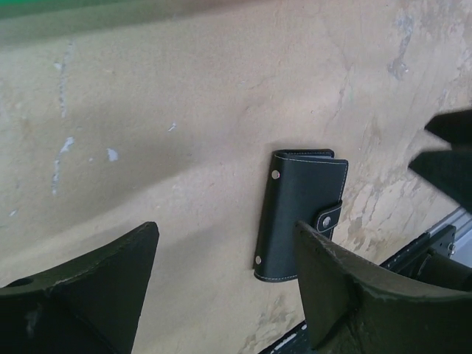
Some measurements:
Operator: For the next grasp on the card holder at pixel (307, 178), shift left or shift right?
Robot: Right
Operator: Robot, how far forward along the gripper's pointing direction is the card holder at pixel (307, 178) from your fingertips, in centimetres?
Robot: About 6.7 cm
